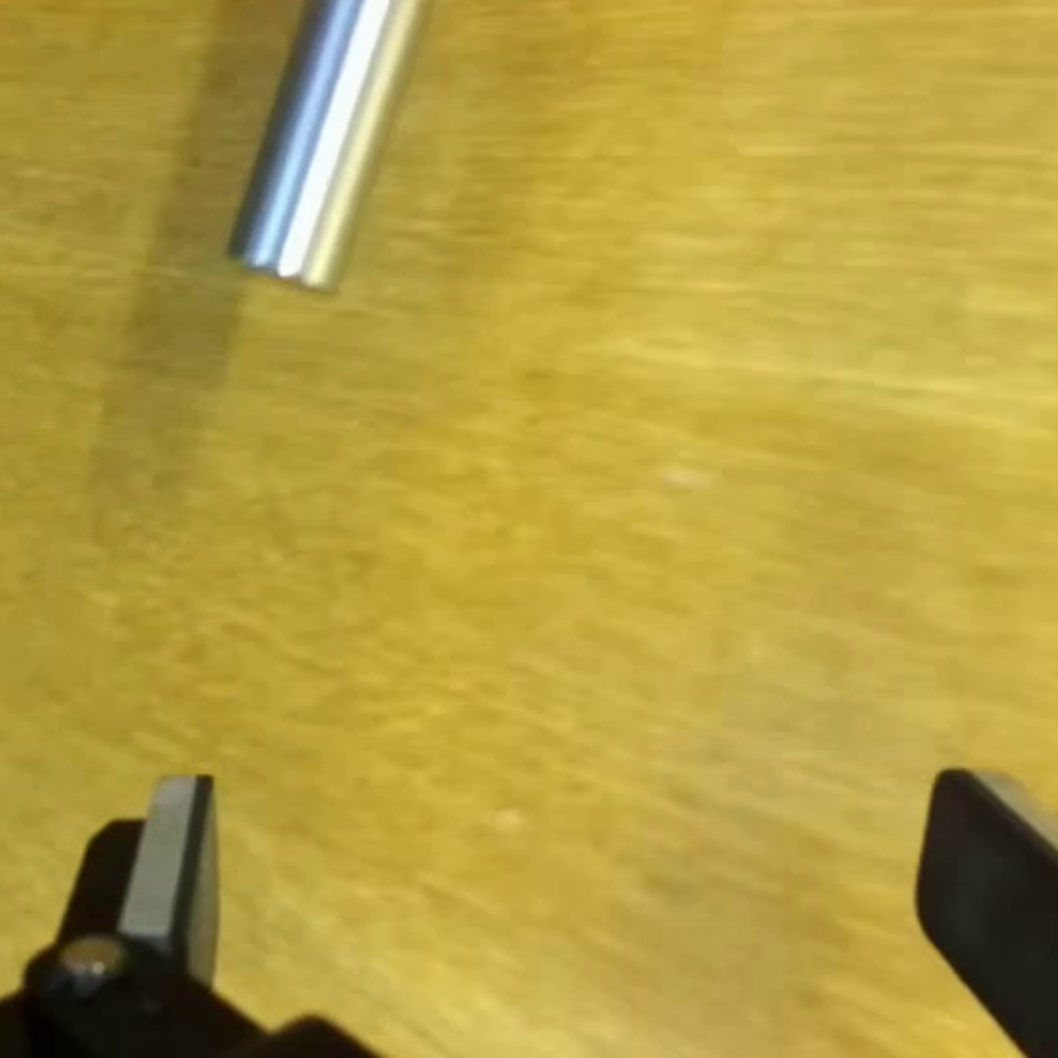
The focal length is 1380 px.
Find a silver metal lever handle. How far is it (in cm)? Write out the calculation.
Position in the image: (323, 131)
Opposite edges: (274, 98), (384, 134)
Apparent size = √((384 - 274)² + (134 - 98)²) = 116 px
True size ≈ 1.8 cm
Distance from the camera = focal length × true size / apparent size = 1380 × 1.8 / 116 = 21.4 cm
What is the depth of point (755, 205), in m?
0.232
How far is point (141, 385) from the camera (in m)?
0.340
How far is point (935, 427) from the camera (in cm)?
20.8
